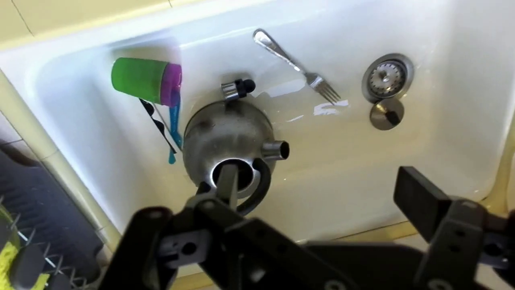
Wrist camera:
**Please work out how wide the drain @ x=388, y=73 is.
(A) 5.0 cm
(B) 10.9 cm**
B

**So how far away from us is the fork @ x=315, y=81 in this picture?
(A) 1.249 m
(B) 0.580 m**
B

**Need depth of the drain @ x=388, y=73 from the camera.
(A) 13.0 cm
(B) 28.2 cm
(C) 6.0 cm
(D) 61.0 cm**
D

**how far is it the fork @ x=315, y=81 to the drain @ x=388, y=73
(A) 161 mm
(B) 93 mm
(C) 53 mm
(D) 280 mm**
A

